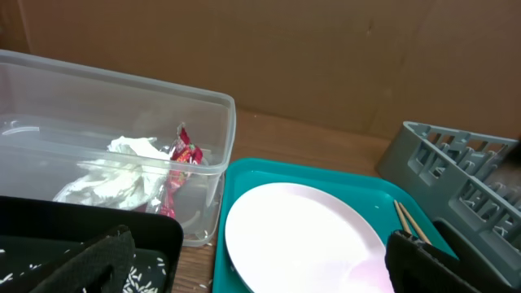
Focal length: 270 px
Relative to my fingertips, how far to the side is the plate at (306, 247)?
52 mm to the right
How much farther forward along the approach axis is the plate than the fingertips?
~150 mm
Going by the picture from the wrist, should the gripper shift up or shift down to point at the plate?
down
